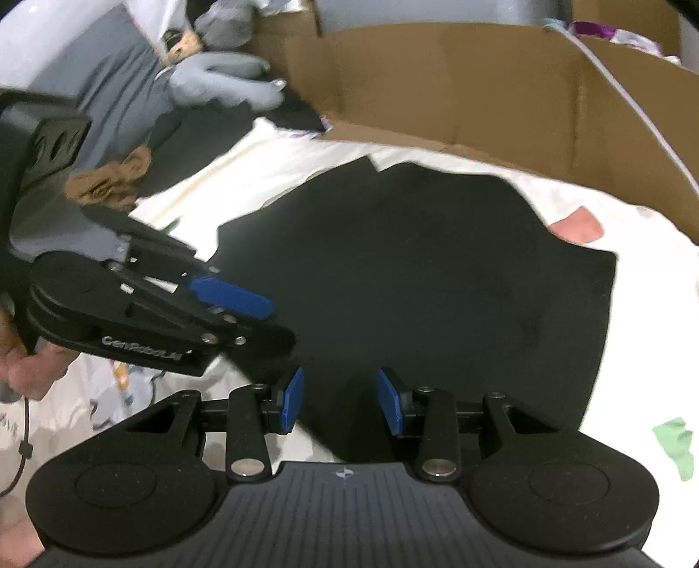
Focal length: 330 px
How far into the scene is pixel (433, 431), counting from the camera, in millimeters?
approximately 71 millimeters
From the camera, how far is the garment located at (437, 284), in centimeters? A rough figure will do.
approximately 23 centimeters
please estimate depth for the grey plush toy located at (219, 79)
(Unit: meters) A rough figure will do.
approximately 0.51 meters
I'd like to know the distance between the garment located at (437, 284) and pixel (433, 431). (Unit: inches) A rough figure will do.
approximately 7 inches
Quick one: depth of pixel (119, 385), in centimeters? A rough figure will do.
approximately 23 centimeters
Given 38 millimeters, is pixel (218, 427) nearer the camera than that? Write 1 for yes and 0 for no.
0
